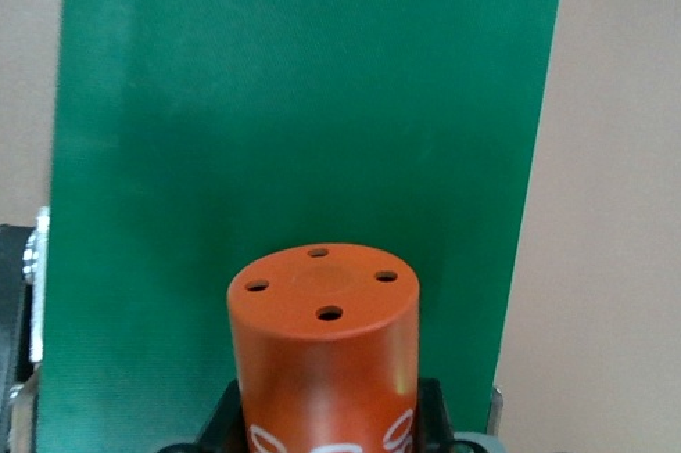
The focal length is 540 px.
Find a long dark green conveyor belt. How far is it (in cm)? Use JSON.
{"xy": [304, 54], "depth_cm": 16.1}
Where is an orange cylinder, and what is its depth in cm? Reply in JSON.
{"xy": [323, 316], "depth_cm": 12.2}
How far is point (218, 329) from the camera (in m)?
0.170
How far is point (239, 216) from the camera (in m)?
0.166
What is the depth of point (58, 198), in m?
0.153
